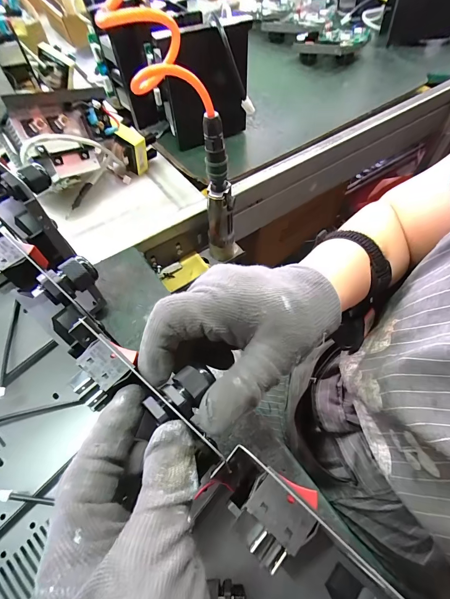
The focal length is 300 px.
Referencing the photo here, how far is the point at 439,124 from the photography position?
0.739 m

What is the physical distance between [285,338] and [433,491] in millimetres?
153

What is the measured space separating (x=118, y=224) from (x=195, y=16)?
0.355 m

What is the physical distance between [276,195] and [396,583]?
57.1cm

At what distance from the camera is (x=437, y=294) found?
0.212 metres

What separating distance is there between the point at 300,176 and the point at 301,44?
1.219 feet

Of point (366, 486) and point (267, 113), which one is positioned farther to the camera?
point (267, 113)

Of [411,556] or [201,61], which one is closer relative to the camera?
[411,556]

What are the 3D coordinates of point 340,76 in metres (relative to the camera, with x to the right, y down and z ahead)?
(0.256, -0.490, 0.680)

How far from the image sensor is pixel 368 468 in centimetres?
29.6

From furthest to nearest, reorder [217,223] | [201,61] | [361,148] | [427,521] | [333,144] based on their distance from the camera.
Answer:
[361,148]
[333,144]
[201,61]
[217,223]
[427,521]

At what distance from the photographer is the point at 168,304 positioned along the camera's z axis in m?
0.158

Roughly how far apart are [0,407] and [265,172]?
480 millimetres

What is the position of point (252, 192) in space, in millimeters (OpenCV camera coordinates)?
(48, -179, 514)

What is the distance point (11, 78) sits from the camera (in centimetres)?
56.9

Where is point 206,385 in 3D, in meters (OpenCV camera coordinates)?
(-0.010, 0.047, 0.159)

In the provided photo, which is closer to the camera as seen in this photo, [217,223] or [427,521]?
[427,521]

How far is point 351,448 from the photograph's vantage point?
306 millimetres

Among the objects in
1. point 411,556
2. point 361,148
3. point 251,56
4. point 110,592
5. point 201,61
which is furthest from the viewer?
point 251,56

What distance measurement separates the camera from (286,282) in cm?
19.7

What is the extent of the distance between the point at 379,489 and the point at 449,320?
0.204 meters

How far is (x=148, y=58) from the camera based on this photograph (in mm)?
525

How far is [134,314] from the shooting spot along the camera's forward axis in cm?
36.9
